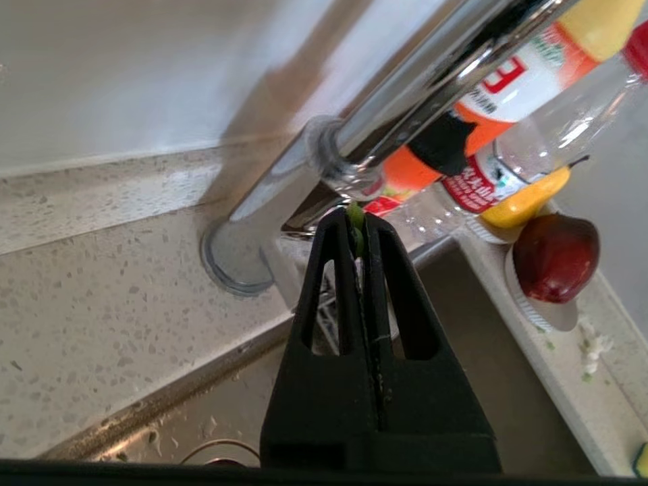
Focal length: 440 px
what depth is point x=468, y=177 at
Use mm. Number only.
315
what depth is point x=75, y=165 at
Use mm. Number only.
188
what depth is point x=296, y=214 at
Use mm. Number only.
208
what depth is point x=529, y=124 at
Use mm. Number only.
287
what depth is point x=308, y=403 at
Use mm. Number only.
73
what depth is point x=57, y=309 at
Use mm. Number only.
213
Tell me how far into the scene point x=453, y=119 sits, measured from the camera. Use mm. Number only.
235
